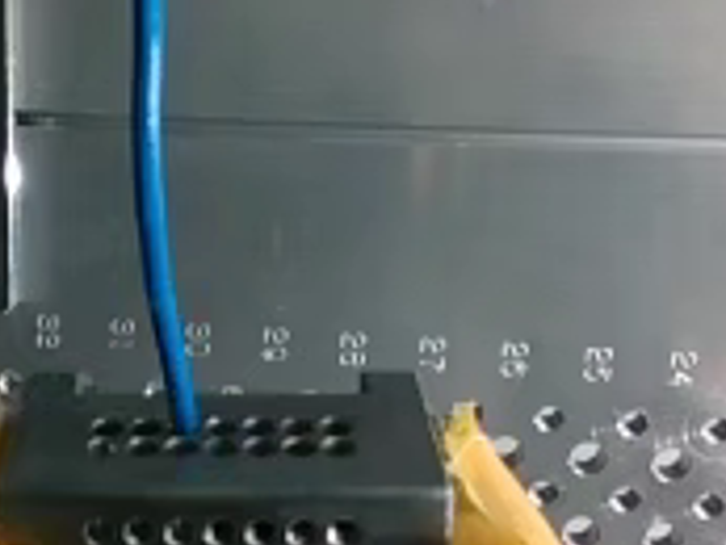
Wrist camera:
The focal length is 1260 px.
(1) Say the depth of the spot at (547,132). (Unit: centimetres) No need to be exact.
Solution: 31 centimetres
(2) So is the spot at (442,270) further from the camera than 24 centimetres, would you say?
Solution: yes
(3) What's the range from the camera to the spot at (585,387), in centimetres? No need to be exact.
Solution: 32 centimetres
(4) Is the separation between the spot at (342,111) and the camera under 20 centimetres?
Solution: no
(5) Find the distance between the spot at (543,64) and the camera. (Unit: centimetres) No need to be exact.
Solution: 31 centimetres
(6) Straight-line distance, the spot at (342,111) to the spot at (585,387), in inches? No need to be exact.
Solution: 4 inches
